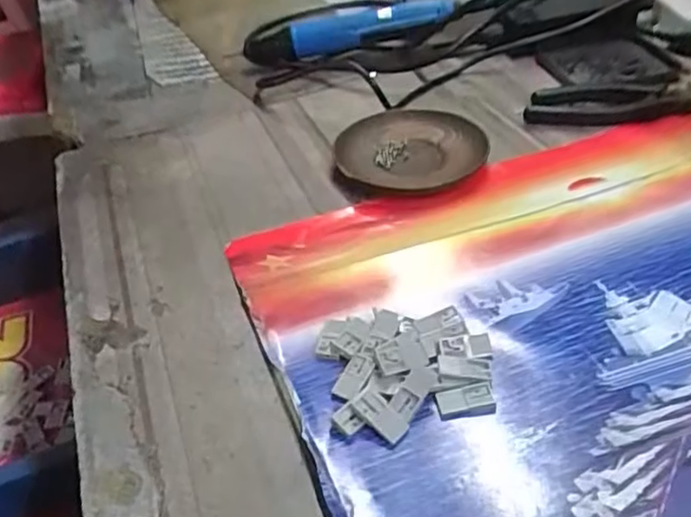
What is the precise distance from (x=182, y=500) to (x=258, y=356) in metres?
0.089

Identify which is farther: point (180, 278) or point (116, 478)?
point (180, 278)

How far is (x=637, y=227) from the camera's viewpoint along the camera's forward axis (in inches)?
16.46

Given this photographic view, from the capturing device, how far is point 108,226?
462 mm

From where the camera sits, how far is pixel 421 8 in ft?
2.092

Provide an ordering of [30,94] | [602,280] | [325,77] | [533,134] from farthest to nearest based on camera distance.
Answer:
[30,94] → [325,77] → [533,134] → [602,280]

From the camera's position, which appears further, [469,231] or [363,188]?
[363,188]

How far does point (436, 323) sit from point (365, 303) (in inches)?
1.81

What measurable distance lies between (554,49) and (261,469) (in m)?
0.512

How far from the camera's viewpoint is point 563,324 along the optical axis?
360 millimetres

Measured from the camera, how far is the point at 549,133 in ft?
1.729

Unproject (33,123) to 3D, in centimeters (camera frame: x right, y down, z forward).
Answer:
(-60.3, -26.1, 123.6)

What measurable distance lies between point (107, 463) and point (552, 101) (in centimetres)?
42.8

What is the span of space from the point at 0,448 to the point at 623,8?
0.697 m

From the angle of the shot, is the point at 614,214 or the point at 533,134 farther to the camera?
the point at 533,134

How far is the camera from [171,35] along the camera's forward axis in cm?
79.2

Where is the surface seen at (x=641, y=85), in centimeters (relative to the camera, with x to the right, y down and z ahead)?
(26.2, -15.3, 56.6)

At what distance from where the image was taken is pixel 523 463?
0.294 metres

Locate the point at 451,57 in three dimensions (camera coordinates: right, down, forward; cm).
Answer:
(10.9, -20.6, 65.7)

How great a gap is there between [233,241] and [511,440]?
0.734 feet

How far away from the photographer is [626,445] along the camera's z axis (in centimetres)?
29.9

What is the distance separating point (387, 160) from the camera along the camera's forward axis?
1.665 feet

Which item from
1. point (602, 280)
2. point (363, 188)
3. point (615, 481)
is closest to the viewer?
point (615, 481)
